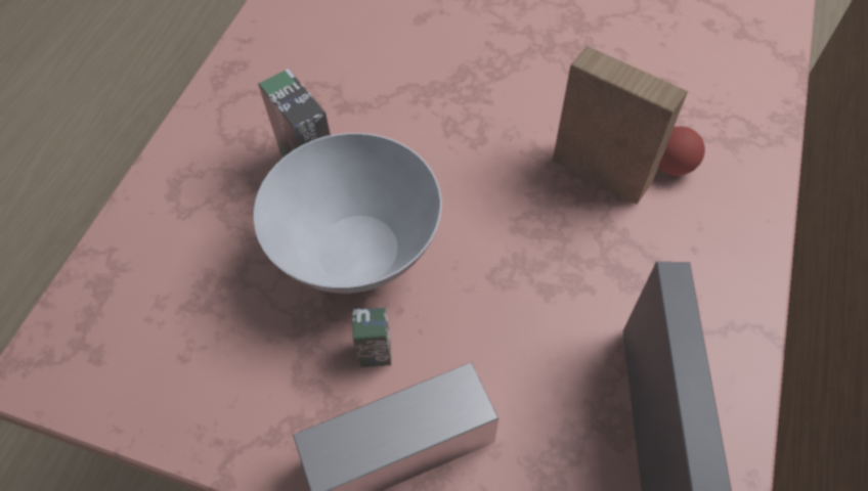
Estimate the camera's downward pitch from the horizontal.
58°.
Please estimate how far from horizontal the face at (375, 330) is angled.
1°.
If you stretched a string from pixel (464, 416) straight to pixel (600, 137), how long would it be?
9.5 inches.
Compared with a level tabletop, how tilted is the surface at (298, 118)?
1°.
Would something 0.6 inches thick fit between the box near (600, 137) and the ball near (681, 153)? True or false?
False.
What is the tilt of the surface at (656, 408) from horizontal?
90°.
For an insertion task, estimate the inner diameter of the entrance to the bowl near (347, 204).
5.0 inches.
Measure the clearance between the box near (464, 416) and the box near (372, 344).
1.5 inches.
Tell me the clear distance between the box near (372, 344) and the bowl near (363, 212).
0.5 inches.
